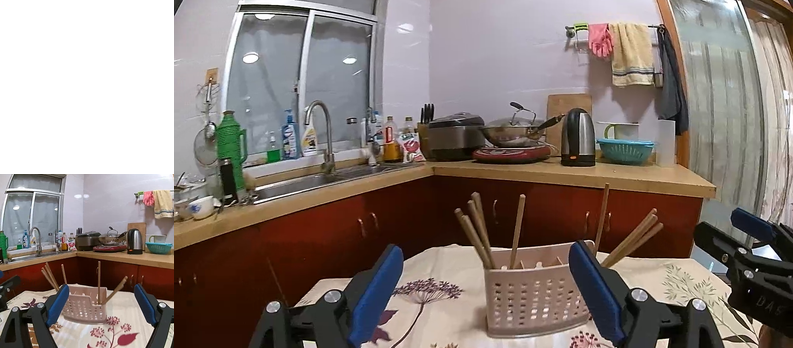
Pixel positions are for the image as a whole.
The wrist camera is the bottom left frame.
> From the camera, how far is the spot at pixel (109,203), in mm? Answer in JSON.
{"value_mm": 1323}
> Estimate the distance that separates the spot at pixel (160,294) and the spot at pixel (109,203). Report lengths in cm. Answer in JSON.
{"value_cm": 141.8}
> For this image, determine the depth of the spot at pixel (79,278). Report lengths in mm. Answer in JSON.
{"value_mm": 1212}
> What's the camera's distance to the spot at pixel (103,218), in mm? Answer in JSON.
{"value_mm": 1466}
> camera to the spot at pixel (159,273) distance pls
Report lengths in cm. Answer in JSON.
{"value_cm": 50.9}
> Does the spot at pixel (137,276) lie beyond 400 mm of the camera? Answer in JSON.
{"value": true}
